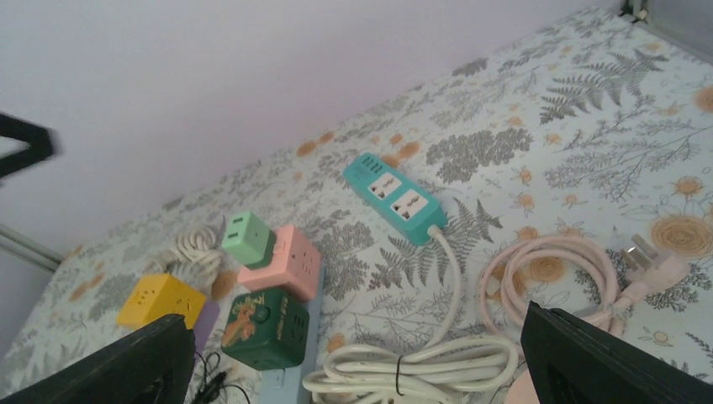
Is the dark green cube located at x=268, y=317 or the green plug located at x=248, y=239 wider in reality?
dark green cube
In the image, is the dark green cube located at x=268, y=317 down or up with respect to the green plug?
down
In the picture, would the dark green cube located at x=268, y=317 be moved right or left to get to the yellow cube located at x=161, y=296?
left
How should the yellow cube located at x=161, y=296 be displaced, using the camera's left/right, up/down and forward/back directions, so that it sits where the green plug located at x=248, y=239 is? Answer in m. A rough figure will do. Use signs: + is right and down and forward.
(+0.11, -0.07, -0.06)
